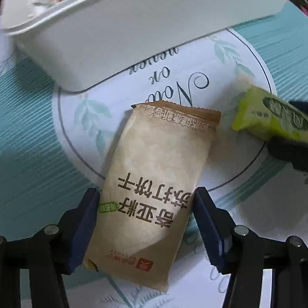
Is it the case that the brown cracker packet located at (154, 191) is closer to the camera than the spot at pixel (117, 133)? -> Yep
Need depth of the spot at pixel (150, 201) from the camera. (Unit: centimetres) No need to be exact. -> 12 cm
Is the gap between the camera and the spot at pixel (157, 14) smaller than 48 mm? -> Nope
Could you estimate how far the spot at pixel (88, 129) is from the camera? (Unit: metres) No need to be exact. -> 0.15 m
